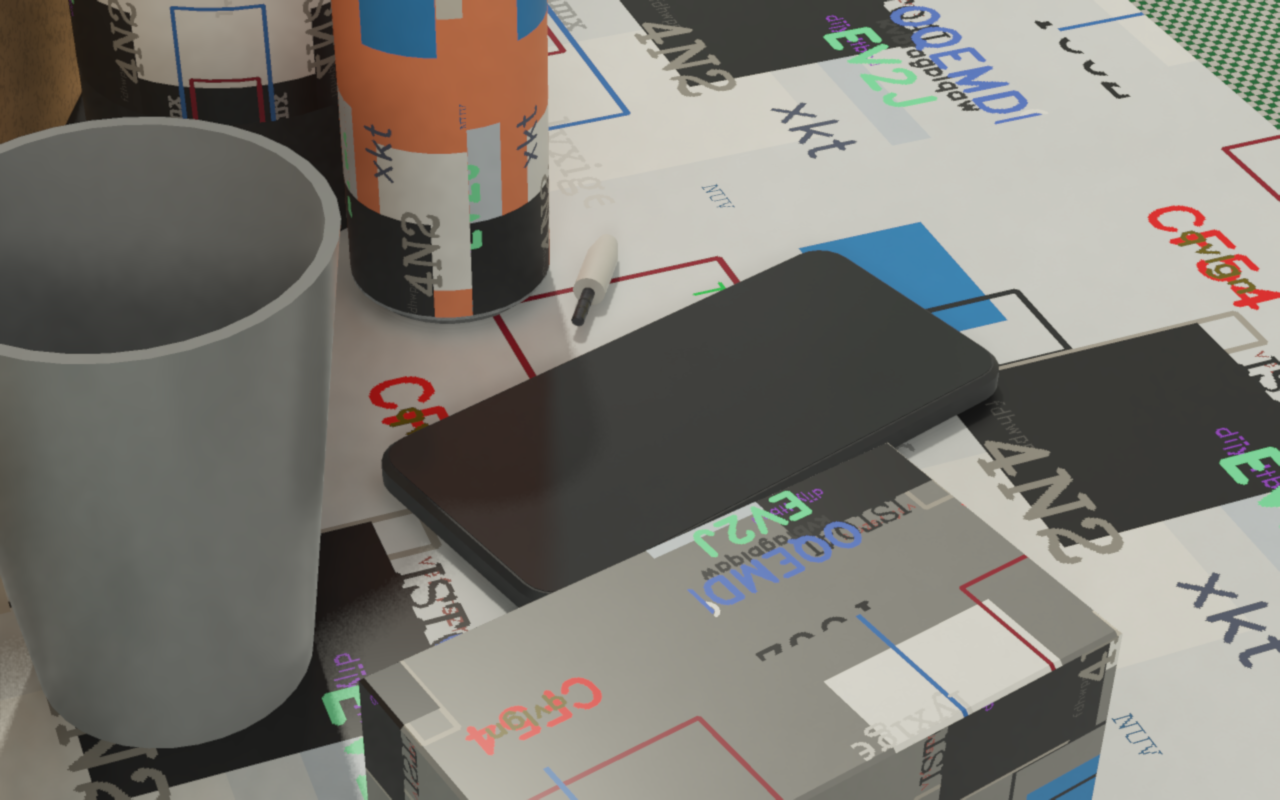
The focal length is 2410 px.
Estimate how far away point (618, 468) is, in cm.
56.9
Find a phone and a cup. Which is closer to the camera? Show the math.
Phone: at (684, 422), depth: about 58.3 cm
Cup: at (166, 442), depth: about 44.6 cm
Comparison: 44.6 < 58.3
Closer: cup
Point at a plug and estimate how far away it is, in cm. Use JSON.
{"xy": [594, 276], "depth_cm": 63.2}
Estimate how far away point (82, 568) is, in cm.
46.8
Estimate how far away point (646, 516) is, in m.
0.56
